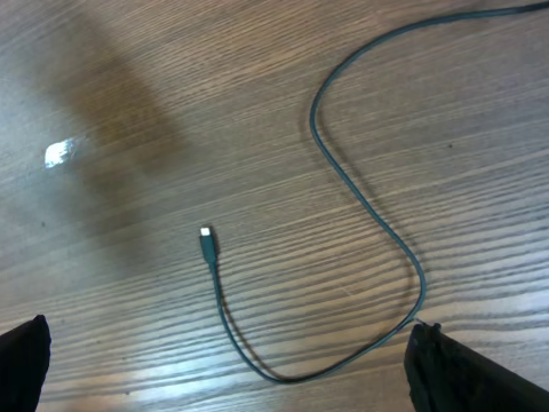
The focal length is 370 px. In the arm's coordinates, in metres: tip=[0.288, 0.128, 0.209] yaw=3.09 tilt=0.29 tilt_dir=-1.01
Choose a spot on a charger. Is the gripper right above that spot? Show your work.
Charger: at (207, 247)
Spot straight below the gripper: (275, 198)
Error right in the picture ~ -0.057 m
Error up in the picture ~ -0.045 m
Picture right, in the arm's axes = (cos(yaw), sin(yaw)) = (cos(3.09), sin(3.09)) = (-0.999, 0.052)
Picture up, in the arm's axes = (-sin(yaw), cos(yaw)) = (-0.052, -0.999)
Move = error right * picture right + error up * picture up = -0.057 * (-0.999, 0.052) + (-0.045) * (-0.052, -0.999) = (0.059, 0.042) m
New position = tip + move = (0.288, 0.128) + (0.059, 0.042) = (0.347, 0.170) m
Distance to move = sqrt(0.059**2 + 0.042**2) = 0.072 m
Lined up (within 0.02 m)? 0.072 >= 0.02, so no
